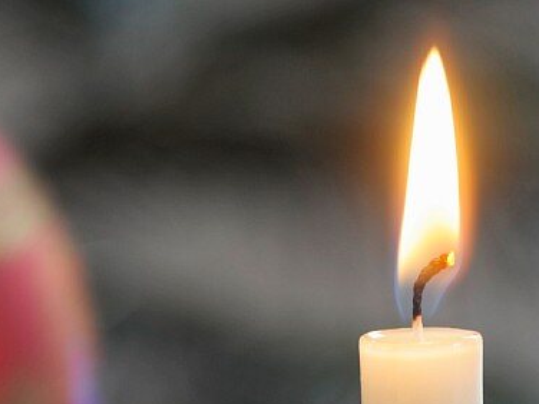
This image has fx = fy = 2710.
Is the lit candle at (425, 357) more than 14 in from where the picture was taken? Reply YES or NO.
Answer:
NO.
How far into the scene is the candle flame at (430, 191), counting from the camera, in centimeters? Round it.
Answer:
Approximately 30 cm.
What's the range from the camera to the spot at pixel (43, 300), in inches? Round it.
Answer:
Approximately 12 in.
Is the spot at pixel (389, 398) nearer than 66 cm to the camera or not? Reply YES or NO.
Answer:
YES.
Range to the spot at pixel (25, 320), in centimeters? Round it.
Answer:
Approximately 31 cm.
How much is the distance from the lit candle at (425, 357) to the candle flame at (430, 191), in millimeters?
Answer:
Approximately 29 mm.
